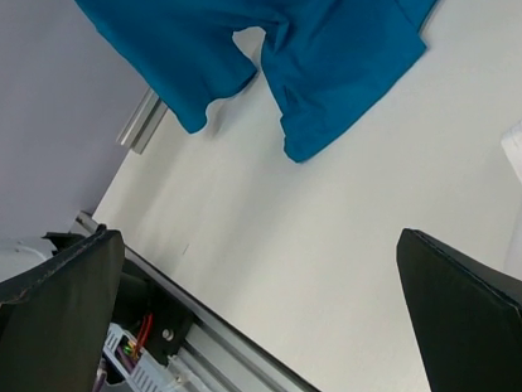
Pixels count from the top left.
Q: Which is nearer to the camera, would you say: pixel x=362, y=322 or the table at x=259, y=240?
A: pixel x=362, y=322
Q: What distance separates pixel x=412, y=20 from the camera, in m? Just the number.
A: 0.547
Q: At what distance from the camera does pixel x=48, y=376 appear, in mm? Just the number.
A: 99
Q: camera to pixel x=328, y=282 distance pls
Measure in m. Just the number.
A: 0.492
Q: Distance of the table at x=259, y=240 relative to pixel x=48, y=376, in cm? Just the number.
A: 48.3
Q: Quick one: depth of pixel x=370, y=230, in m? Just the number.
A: 0.483
